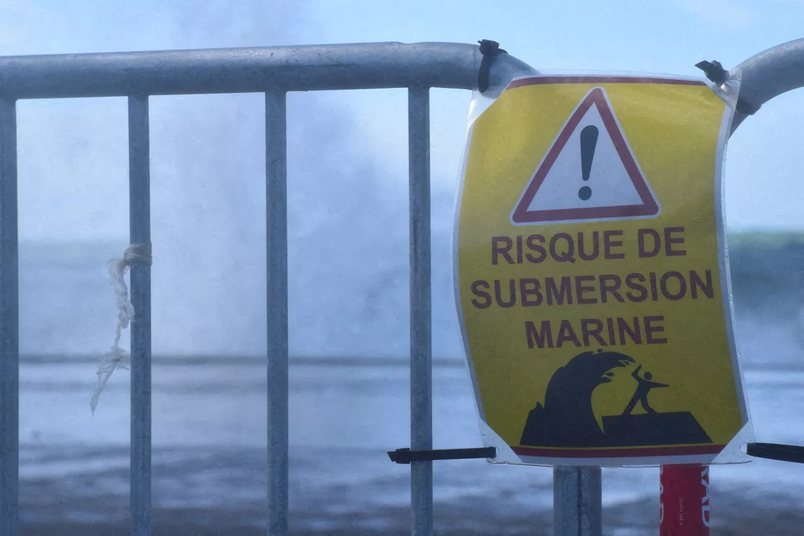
[request] So how far is the metal pole @ (141, 312) from the black cable tie @ (441, 454)?
a. 4.6 feet
b. 2.4 feet
c. 1.2 feet
[reply] c. 1.2 feet
[request] So how far away from us is the black cable tie @ (441, 454) in this picture?
a. 4.4 feet
b. 7.5 feet
c. 13.0 feet
d. 22.3 feet
[reply] a. 4.4 feet
[request] Between the plastic wrap on sign @ (602, 273) and the railing vertical bar @ (421, 312), how far is it?
a. 0.4 feet
b. 0.7 feet
[reply] b. 0.7 feet
